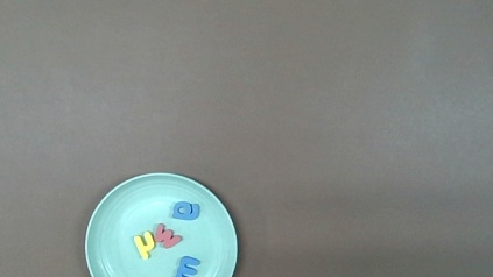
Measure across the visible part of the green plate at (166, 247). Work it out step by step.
Physical size ≈ 20.0 cm
Opposite edges: (85, 247), (237, 247)
Apparent size = 237 − 85 = 152 px
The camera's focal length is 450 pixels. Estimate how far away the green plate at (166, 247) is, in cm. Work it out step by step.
Distance from the camera = focal length × physical size ÷ apparent size = 450 × 20.0 ÷ 152 = 59.2 cm
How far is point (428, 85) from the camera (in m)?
0.586
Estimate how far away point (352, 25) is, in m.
0.580
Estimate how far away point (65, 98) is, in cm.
59.8
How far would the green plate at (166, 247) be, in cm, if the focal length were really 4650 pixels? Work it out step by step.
Distance from the camera = focal length × physical size ÷ apparent size = 4650 × 20.0 ÷ 152 = 611.8 cm
